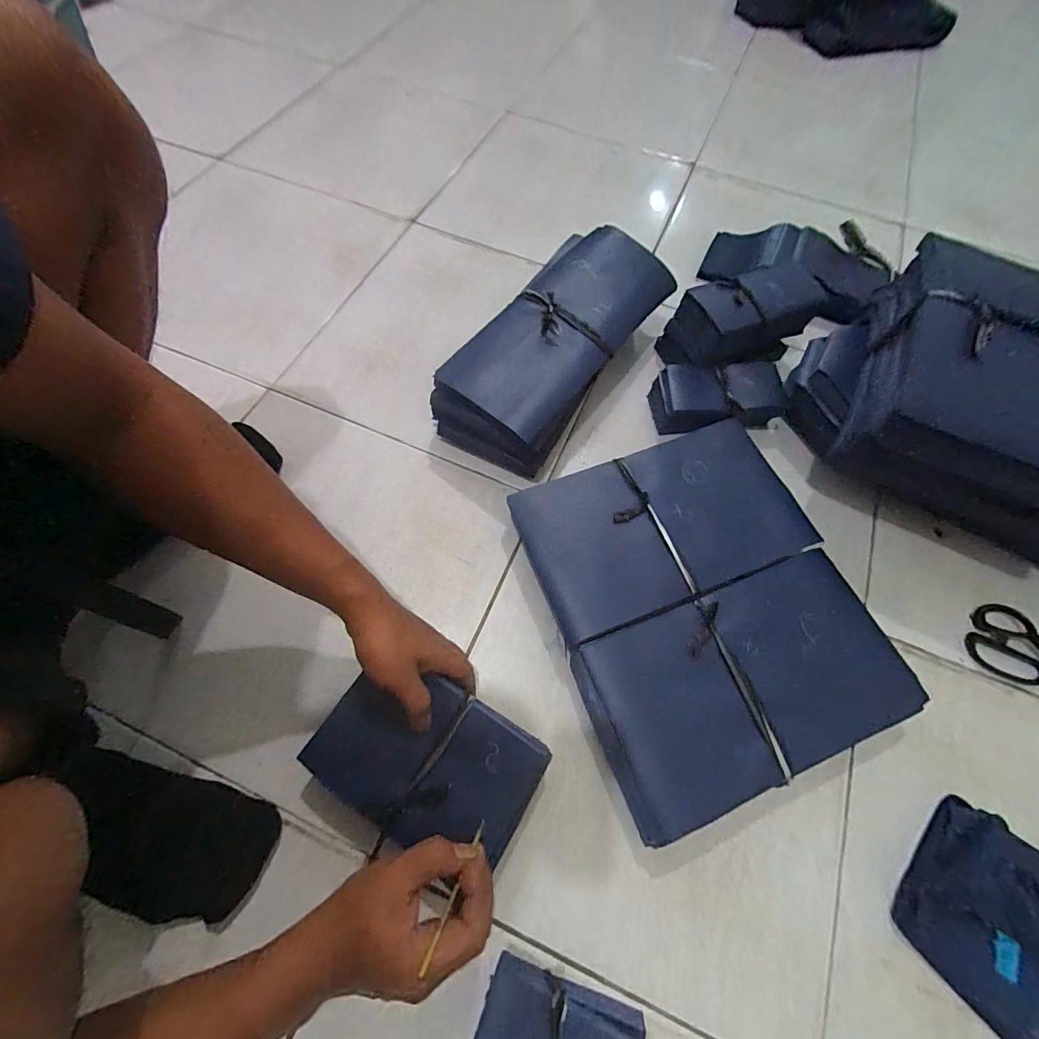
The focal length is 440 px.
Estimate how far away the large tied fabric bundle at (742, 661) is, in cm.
48.5
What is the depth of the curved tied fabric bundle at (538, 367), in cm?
59.0
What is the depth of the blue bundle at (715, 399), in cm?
59.5
